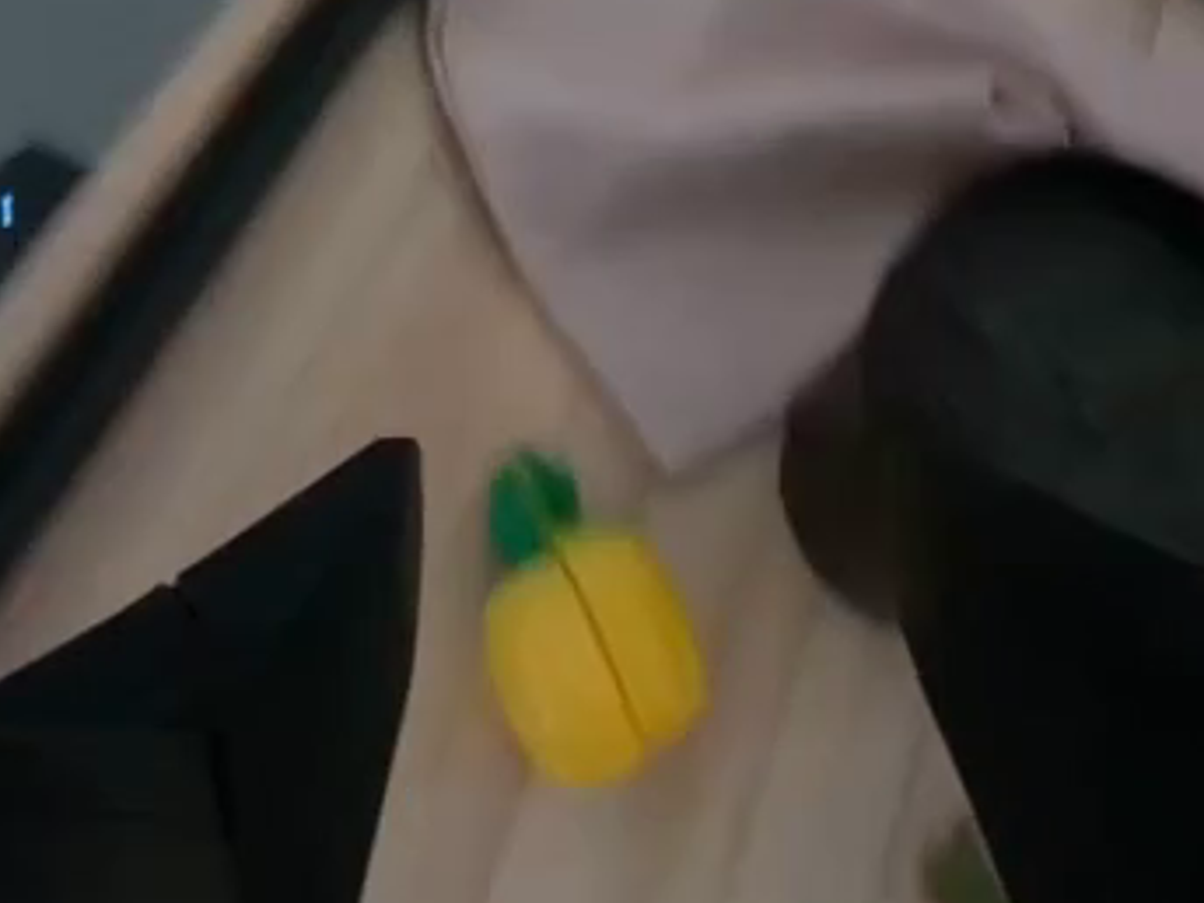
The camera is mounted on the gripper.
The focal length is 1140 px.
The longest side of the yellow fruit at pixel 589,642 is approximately 8 centimeters.
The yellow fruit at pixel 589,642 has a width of 4 centimeters.
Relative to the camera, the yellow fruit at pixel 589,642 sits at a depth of 25 centimeters.
